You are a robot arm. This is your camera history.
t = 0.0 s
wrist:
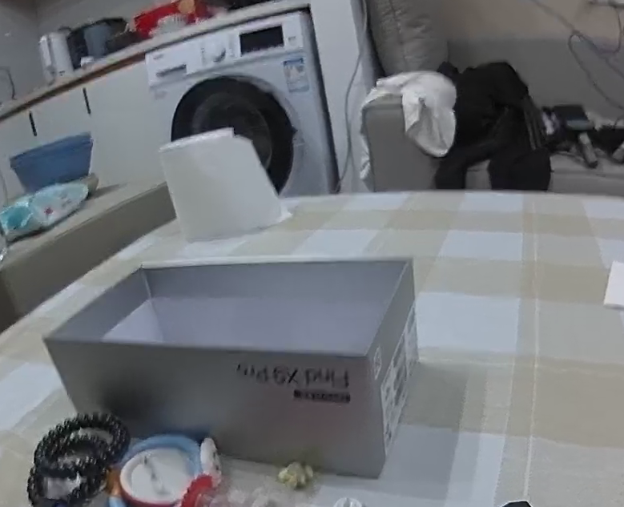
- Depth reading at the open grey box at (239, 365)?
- 19.7 cm.
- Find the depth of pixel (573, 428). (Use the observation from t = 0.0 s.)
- 20.4 cm.
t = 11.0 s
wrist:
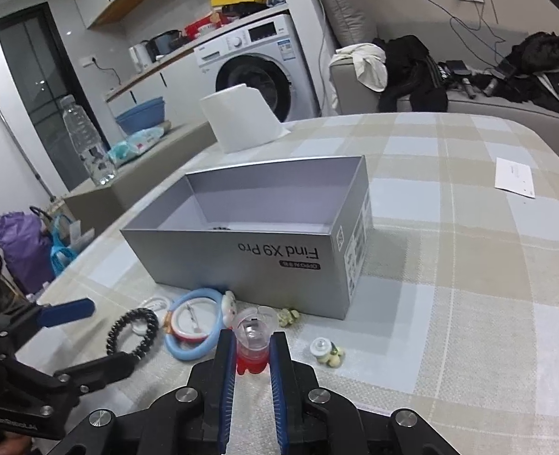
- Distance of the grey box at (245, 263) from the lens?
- 16.9 cm.
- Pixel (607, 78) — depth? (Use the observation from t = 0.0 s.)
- 140.1 cm.
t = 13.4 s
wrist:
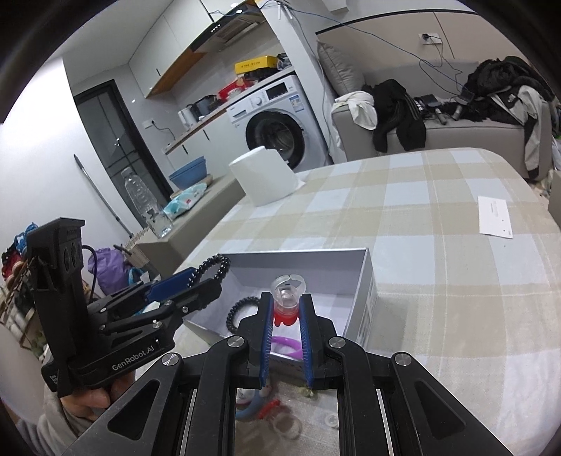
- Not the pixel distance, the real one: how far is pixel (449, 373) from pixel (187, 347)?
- 28.9 cm.
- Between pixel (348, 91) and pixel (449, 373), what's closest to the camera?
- Pixel (449, 373).
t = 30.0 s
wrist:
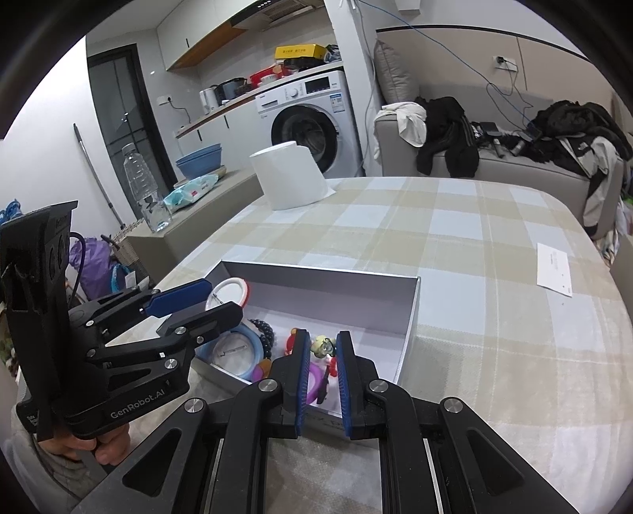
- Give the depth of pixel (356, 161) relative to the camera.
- 130.2 cm.
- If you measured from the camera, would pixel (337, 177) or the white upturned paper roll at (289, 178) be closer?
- The white upturned paper roll at (289, 178).
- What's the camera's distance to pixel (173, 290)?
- 16.4 cm.
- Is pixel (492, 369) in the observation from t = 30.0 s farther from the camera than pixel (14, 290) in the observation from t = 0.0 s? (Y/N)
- N.
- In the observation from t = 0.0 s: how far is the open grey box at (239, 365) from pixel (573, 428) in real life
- 16.1 cm.
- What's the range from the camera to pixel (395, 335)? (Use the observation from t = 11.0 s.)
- 14.5 cm.
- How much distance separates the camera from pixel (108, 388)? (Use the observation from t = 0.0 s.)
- 23.6 cm.
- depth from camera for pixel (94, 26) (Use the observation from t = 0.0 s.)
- 181.3 cm.
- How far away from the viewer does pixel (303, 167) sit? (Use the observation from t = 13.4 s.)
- 142.0 cm.
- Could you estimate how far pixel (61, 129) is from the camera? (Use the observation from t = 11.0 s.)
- 171.4 cm.
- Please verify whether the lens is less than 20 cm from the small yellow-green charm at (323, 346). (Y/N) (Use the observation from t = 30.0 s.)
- Y.
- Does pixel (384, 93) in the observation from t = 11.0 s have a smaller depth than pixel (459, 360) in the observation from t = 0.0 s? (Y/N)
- N.
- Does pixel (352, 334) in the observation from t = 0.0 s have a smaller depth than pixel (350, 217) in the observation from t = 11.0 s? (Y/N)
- N.
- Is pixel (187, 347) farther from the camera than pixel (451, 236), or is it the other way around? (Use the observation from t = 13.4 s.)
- Pixel (187, 347).
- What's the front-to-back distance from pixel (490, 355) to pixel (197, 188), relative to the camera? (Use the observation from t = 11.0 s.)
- 17.5 cm.
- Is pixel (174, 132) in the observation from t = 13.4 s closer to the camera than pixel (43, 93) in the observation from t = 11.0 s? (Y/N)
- N.
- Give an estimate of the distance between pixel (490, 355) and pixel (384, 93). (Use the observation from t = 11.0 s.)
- 112.4 cm.
